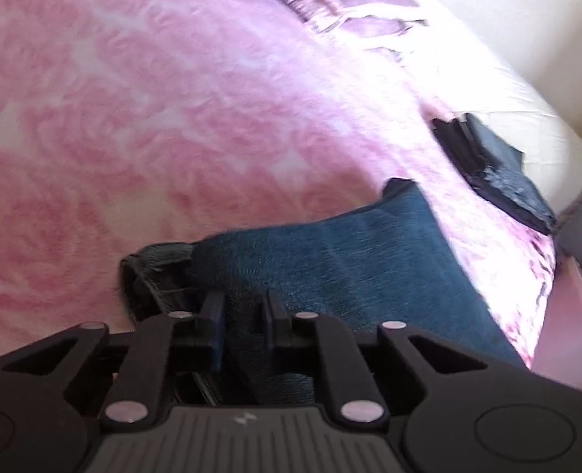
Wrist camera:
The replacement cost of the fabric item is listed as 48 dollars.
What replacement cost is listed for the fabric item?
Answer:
48 dollars
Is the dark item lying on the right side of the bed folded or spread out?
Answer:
The dark item on the right appears to be folded.
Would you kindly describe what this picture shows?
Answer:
The picture shows a dark blue cloth item held at or lying just beyond a black gripper, over a pink and white patterned bed covering with other folded fabric items in the background.
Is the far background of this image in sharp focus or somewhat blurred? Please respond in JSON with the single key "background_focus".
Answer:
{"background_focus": "somewhat blurred"}
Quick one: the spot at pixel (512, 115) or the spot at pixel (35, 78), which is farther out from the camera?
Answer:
The spot at pixel (512, 115)
